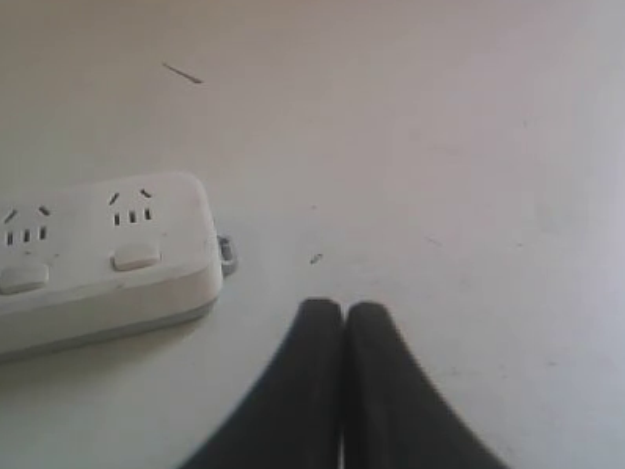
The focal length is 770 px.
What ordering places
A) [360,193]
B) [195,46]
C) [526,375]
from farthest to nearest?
1. [195,46]
2. [360,193]
3. [526,375]

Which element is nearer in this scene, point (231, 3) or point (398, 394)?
point (398, 394)

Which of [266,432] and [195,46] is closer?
[266,432]

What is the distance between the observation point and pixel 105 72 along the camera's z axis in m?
0.473

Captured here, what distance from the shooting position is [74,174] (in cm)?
39.9

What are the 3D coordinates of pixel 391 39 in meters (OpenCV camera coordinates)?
(0.052, -0.127, 0.493)

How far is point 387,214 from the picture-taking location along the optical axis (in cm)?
36.6

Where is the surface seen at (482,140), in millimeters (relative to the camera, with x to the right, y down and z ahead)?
(91, -50, 406)

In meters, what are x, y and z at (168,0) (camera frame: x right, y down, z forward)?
(-0.104, -0.168, 0.547)

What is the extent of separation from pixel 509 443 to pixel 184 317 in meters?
0.131

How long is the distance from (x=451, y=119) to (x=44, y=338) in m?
0.236

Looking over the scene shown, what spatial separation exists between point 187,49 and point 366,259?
224 millimetres

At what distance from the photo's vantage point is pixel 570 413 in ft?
0.931

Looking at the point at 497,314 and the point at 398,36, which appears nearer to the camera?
the point at 497,314

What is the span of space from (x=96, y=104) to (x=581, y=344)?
0.294m

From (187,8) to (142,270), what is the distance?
299 millimetres

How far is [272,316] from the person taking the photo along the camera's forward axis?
323mm

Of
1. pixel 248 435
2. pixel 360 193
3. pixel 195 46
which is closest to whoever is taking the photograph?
pixel 248 435

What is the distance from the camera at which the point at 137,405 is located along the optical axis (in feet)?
0.968

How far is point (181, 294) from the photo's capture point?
0.299 meters

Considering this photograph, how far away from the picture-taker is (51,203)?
1.044 feet

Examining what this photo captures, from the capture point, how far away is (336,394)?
9.3 cm

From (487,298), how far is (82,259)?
0.162 m
